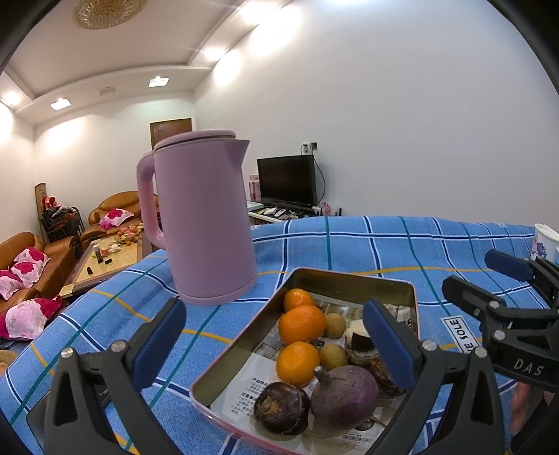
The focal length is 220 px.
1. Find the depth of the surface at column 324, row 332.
The depth is 0.204 metres.
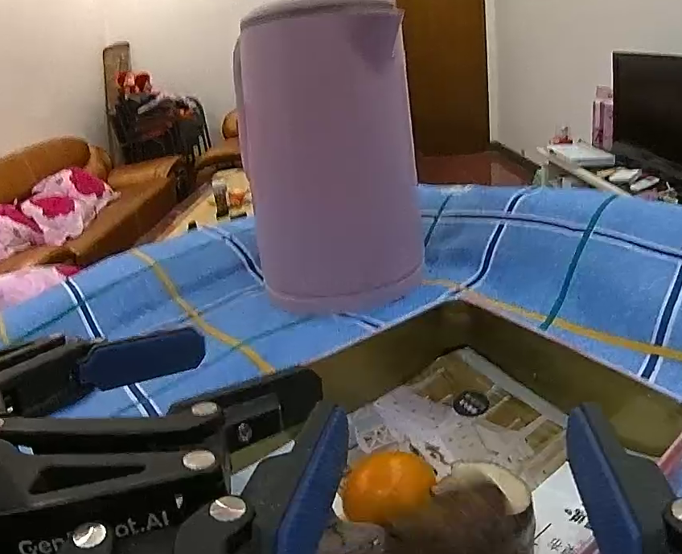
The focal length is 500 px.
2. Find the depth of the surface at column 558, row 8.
The depth is 2.541 metres.
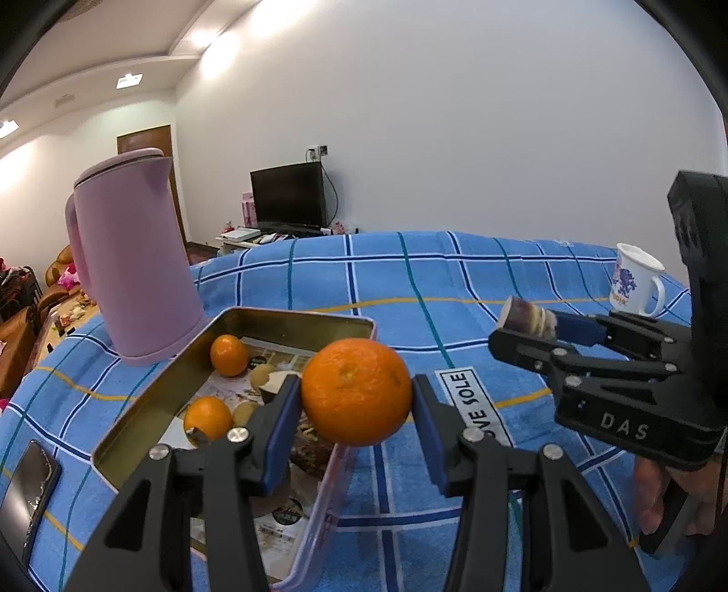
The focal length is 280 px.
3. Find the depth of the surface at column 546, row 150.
The depth is 0.877 metres.
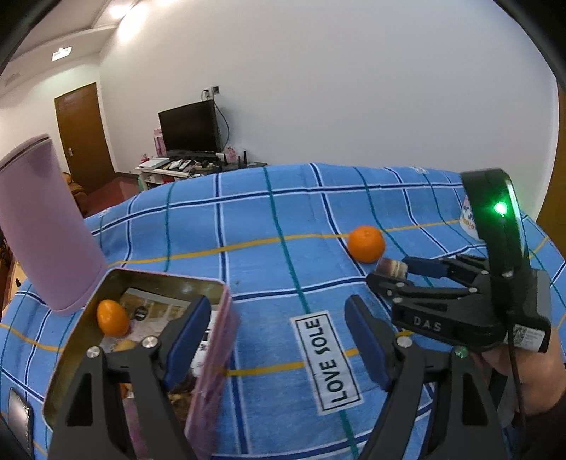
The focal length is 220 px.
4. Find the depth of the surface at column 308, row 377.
The depth is 0.148 metres.
